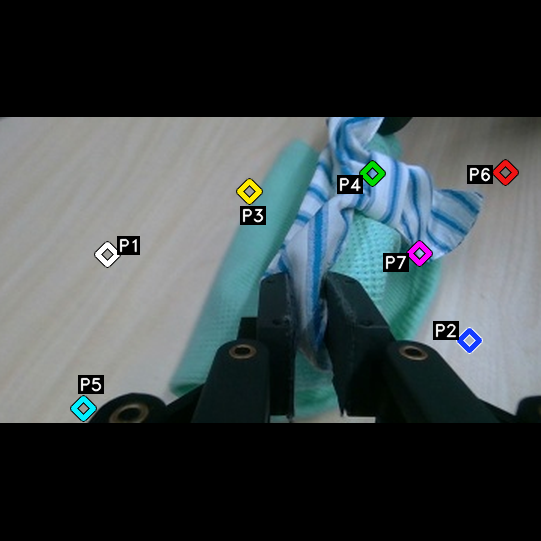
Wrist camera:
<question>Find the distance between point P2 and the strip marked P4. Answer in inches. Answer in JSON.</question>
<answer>{"value_in": 4.3}</answer>
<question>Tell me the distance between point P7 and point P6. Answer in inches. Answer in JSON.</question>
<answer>{"value_in": 5.5}</answer>
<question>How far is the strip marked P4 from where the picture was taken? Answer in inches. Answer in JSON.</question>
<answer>{"value_in": 4.5}</answer>
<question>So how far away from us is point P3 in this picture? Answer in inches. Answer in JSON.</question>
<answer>{"value_in": 8.9}</answer>
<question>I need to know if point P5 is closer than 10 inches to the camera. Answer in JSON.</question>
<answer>{"value": true}</answer>
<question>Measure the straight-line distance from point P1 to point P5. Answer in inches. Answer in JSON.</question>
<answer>{"value_in": 3.7}</answer>
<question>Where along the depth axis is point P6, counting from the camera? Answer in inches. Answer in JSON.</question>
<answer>{"value_in": 8.4}</answer>
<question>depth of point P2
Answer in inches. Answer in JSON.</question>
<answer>{"value_in": 6.4}</answer>
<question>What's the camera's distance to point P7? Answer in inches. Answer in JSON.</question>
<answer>{"value_in": 5.1}</answer>
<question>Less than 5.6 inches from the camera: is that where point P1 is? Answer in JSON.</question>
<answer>{"value": false}</answer>
